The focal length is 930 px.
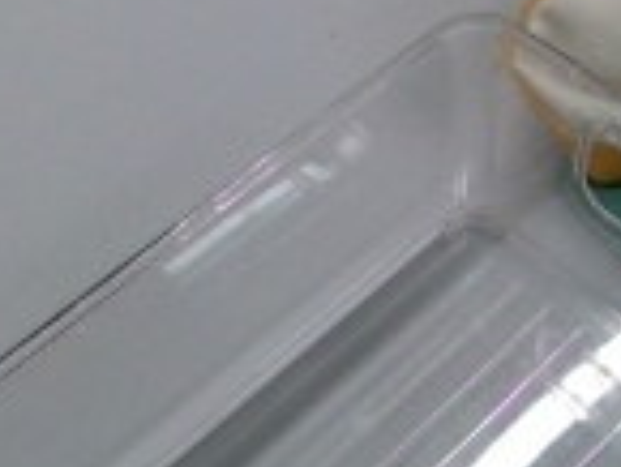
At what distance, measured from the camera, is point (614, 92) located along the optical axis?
22.2cm

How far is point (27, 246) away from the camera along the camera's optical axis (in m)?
0.283

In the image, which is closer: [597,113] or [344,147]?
[597,113]

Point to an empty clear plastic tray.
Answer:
(481,87)

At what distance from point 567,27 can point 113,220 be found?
0.143m

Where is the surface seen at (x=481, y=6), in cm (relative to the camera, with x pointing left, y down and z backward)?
(-5.8, -7.8, -31.6)

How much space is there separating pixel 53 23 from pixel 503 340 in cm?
20.2

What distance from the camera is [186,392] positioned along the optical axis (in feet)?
0.820

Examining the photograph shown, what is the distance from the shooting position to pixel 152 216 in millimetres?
284

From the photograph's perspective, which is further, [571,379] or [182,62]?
[182,62]

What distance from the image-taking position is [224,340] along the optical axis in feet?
0.843

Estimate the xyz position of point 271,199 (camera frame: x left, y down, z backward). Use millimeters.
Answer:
(12, -11, -282)

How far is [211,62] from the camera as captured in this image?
31.7 cm

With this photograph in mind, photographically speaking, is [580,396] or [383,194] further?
[383,194]

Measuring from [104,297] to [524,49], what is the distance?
0.137m

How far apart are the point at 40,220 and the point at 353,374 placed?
11.1 centimetres

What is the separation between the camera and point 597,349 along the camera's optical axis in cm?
24.3

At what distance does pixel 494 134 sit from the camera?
0.285 m
